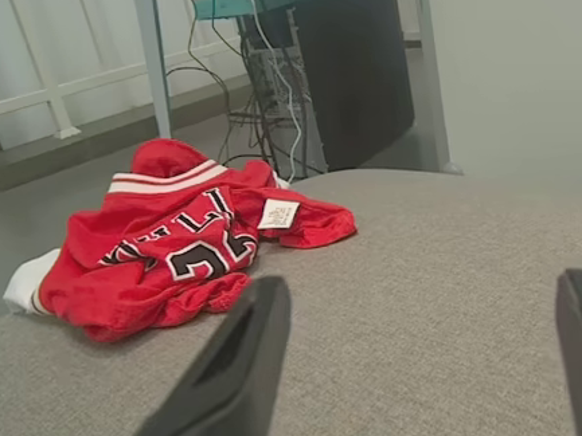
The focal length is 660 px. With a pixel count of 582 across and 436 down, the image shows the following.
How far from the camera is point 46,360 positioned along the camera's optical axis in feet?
1.526

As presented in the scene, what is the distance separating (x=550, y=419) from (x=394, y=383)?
8.1cm

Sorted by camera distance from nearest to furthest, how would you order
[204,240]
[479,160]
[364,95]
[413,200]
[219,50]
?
[204,240], [413,200], [479,160], [364,95], [219,50]

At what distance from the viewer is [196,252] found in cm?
46.8

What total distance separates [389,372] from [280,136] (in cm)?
146.9

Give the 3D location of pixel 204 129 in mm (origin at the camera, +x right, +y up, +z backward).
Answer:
(-321, 343, -2700)

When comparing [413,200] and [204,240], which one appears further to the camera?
[413,200]

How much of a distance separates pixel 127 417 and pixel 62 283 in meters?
0.153

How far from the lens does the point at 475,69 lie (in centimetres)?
89.4

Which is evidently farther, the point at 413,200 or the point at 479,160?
the point at 479,160

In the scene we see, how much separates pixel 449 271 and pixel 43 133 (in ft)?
8.047

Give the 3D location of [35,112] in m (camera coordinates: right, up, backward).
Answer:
(-0.889, 0.376, -2.581)

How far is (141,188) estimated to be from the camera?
55.2cm

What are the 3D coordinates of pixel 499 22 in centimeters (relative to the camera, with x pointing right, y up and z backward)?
(26.7, 25.5, -83.3)

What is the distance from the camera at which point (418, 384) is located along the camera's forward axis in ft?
1.045

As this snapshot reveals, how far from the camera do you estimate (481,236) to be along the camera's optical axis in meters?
0.457

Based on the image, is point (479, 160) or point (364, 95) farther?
point (364, 95)

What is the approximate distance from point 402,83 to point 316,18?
1.552 ft

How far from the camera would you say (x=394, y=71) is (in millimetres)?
2006

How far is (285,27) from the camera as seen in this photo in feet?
5.428

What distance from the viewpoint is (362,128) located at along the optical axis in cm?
189.3

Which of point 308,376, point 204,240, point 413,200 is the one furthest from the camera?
point 413,200

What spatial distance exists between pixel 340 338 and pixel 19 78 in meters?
2.395
